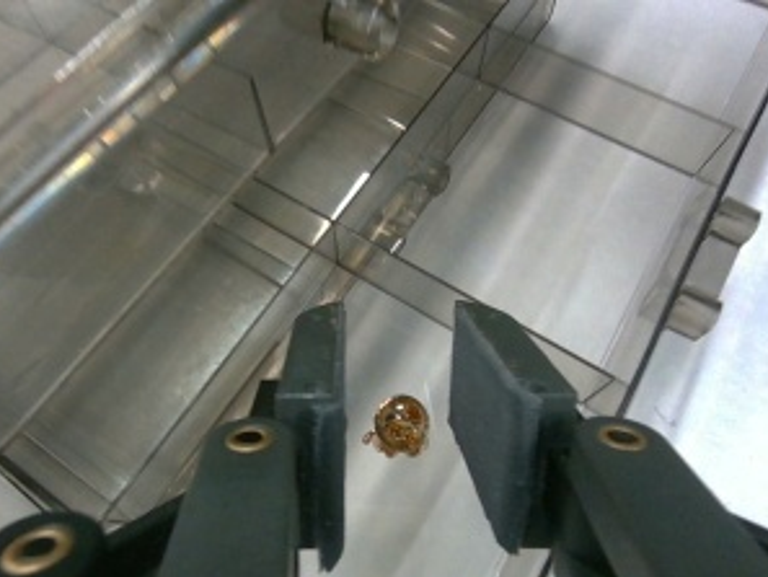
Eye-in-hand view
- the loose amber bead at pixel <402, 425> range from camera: 10.5 centimeters
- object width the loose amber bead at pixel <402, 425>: 1.1 centimeters
